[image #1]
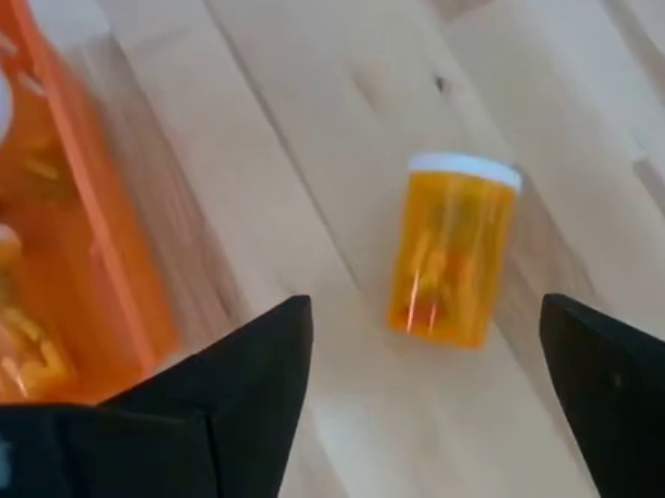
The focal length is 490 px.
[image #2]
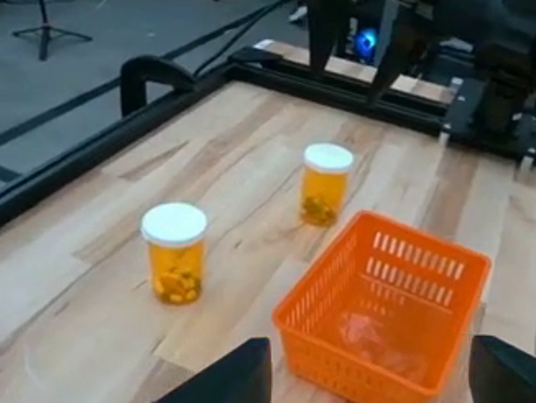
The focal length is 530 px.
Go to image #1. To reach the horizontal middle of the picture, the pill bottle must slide left.
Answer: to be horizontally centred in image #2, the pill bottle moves right.
